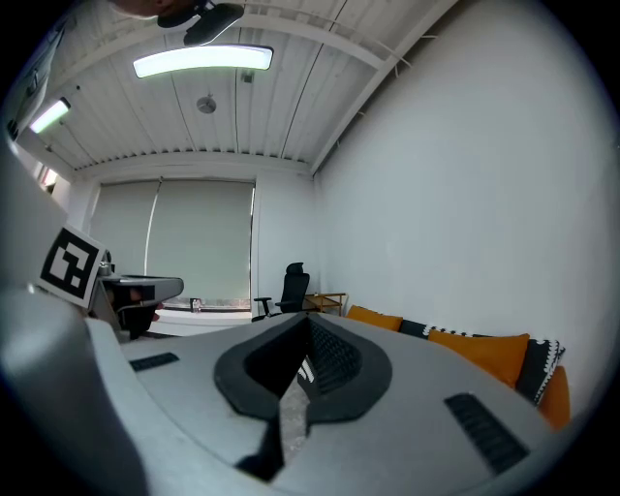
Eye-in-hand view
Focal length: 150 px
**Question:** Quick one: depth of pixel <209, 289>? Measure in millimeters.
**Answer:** 1837 mm

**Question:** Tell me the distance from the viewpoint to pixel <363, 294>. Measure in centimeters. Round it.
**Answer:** 131 cm

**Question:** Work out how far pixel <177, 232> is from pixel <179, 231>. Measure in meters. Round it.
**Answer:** 0.04 m

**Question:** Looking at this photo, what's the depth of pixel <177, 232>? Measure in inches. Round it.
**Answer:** 71 in

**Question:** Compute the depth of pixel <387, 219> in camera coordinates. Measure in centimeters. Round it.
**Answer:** 110 cm

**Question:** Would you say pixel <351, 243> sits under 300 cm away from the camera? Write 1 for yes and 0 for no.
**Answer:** 1

